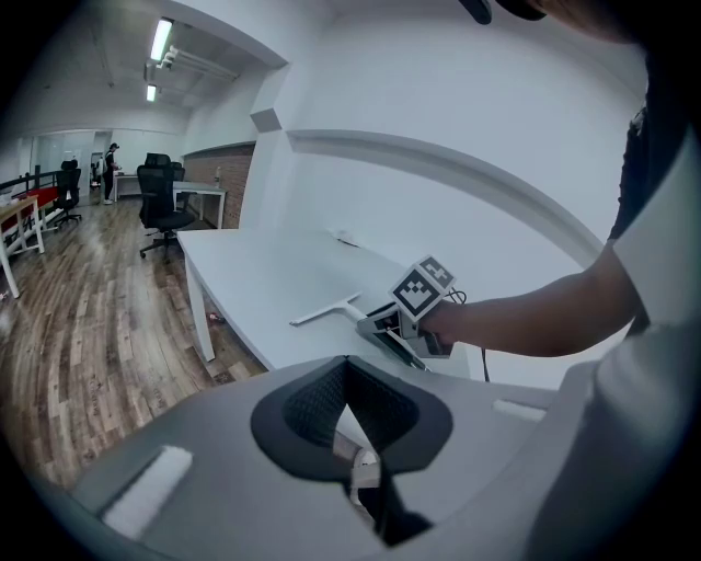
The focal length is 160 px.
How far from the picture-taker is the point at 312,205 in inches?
52.83

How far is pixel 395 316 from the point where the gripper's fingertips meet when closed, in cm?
18.9

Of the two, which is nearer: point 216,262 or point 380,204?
point 216,262

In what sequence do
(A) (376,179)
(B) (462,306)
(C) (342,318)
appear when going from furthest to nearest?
(A) (376,179) > (C) (342,318) > (B) (462,306)

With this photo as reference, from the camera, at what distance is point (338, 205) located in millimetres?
1223

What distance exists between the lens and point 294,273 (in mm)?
498

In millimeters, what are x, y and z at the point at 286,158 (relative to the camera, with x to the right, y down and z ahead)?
(-567, -1135, 1309)

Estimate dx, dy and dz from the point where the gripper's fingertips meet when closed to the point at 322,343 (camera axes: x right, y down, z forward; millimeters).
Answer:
(-53, 66, 183)

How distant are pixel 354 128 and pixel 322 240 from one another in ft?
2.604

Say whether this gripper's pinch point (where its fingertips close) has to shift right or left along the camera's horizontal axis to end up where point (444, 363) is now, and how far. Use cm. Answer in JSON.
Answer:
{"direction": "right", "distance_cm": 21.9}

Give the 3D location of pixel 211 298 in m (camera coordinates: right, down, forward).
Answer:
(-0.296, 0.043, 0.306)

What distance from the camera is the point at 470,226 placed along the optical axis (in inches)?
32.71

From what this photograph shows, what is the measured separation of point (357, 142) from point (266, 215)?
103.6 centimetres

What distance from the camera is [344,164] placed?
112.9 cm

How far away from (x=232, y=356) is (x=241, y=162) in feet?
8.012

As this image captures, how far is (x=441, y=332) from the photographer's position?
24.8 centimetres

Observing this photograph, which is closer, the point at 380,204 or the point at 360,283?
the point at 360,283

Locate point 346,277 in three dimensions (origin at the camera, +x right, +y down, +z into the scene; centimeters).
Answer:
(-0.1, -0.5, 59.7)

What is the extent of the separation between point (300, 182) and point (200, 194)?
2969mm

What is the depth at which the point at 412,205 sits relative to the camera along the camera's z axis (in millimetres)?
973

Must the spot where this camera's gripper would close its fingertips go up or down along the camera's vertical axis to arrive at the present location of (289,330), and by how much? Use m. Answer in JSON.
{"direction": "down", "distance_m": 0.043}

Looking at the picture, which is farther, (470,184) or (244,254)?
(470,184)

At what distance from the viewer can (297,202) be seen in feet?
4.644

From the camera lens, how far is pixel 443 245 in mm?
935

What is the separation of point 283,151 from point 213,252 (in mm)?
1370

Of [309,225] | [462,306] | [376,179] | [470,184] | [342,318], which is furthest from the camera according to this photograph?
[309,225]

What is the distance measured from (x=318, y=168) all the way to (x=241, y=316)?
1395 mm
